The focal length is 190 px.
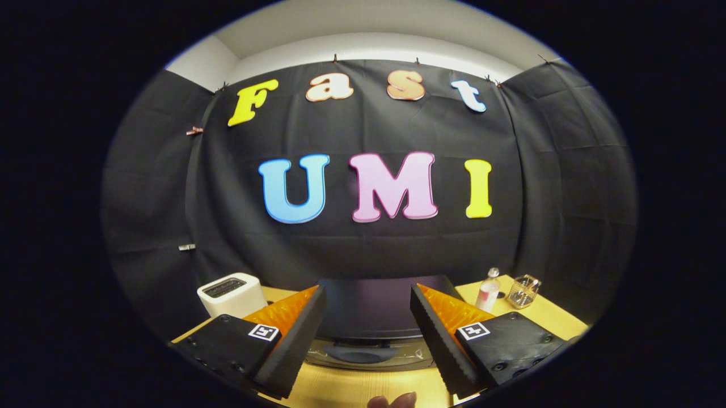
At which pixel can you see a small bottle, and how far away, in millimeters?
[488, 290], 383 millimeters

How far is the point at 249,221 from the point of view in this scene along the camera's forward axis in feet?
2.37

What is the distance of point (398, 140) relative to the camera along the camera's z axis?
0.72 m

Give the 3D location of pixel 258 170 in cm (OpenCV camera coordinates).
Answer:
(-49.7, -21.1, 71.9)

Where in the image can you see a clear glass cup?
(523, 290)

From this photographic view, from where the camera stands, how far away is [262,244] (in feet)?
2.41

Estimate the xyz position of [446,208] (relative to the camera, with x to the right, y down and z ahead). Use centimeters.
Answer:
(33.3, -1.6, 74.2)

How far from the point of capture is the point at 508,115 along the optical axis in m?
0.72

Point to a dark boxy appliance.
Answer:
(371, 306)

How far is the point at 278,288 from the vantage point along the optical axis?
2.444 ft

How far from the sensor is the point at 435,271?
0.75 meters

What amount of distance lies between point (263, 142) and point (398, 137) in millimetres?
617

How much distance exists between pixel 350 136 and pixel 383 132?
141 millimetres

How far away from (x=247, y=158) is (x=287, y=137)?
231mm

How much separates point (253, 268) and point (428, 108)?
48.06 inches

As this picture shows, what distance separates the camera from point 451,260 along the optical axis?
29.62 inches

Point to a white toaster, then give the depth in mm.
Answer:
(231, 293), 338 mm

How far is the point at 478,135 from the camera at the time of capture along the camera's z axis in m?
0.73
